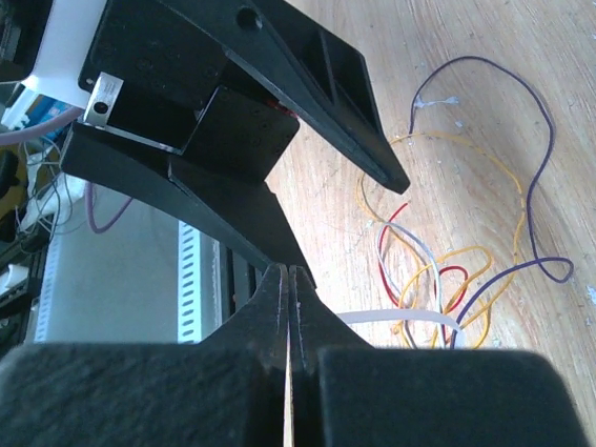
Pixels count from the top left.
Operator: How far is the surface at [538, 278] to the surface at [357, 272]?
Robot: The distance of the surface at [538, 278] from the surface at [357, 272] is about 13.3 cm.
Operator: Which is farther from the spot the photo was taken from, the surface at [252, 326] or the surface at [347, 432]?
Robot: In terms of distance to the camera, between the surface at [252, 326] and the surface at [347, 432] the larger belongs to the surface at [252, 326].
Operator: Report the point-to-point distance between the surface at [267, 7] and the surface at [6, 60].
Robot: The Euclidean distance from the surface at [267, 7] to the surface at [6, 60] measures 9.9 cm.
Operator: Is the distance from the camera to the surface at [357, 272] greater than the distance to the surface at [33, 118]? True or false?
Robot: false
